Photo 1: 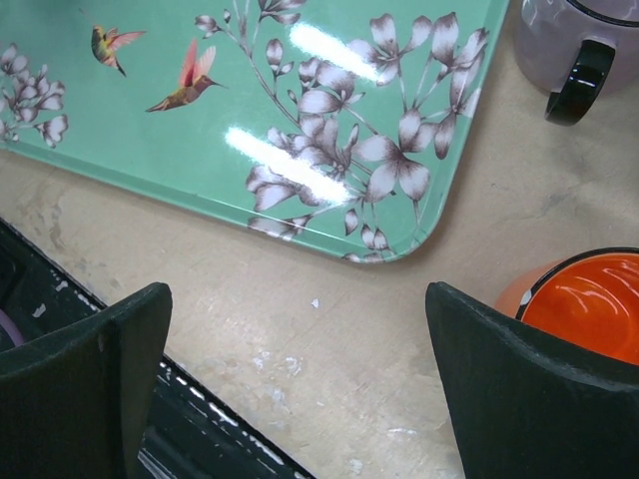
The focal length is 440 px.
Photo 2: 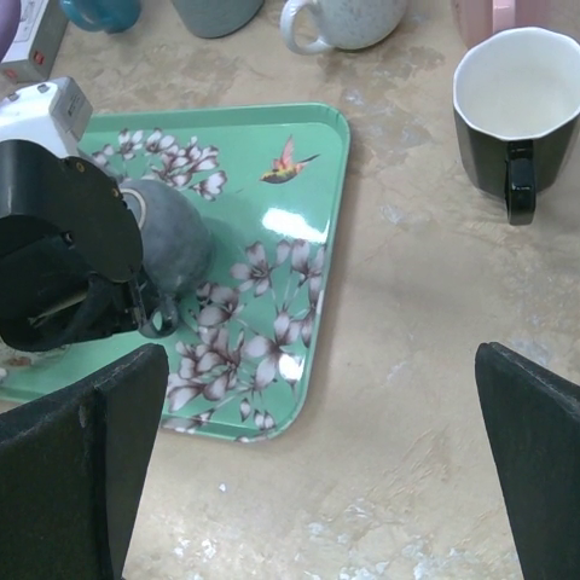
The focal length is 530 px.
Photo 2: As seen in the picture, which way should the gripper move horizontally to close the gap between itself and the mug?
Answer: Right.
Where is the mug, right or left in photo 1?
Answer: Right.
